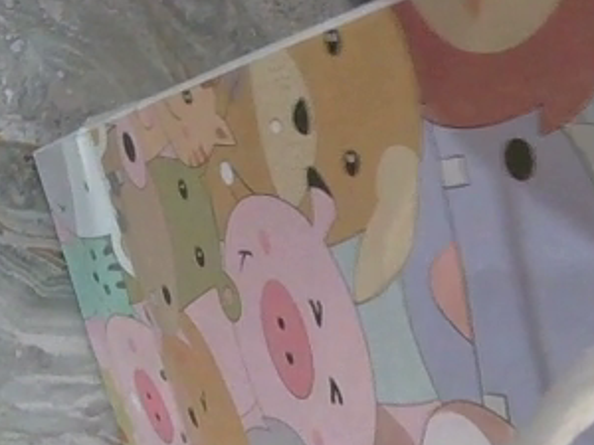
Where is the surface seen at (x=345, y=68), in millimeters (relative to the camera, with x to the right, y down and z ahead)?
(9, -29, 147)

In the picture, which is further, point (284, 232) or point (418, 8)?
point (284, 232)

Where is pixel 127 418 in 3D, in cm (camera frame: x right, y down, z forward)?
(-6.5, 7.6, 30.8)

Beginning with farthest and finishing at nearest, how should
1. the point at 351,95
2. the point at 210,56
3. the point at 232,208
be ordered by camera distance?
the point at 210,56 → the point at 232,208 → the point at 351,95

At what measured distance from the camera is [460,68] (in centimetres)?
12.5

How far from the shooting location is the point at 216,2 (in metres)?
0.351

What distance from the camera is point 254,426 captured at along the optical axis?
22.1cm

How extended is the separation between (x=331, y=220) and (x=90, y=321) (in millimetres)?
175

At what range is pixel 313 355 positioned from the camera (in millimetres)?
183

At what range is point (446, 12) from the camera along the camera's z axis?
0.125 metres

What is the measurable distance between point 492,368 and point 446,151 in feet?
0.128

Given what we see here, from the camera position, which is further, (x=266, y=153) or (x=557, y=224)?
(x=266, y=153)

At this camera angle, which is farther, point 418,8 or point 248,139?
point 248,139

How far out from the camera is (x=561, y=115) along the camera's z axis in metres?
0.111

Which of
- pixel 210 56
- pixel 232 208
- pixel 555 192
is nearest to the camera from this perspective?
pixel 555 192

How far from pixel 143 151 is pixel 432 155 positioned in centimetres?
12.0

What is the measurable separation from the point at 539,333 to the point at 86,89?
0.242 meters

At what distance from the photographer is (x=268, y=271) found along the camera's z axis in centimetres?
19.1

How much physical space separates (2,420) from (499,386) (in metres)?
0.223

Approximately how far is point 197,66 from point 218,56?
0.039ft

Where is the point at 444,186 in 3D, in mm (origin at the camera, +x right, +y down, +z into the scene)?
(25, -6, 132)

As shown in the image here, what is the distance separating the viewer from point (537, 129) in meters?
0.114

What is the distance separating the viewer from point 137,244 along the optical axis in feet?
0.836
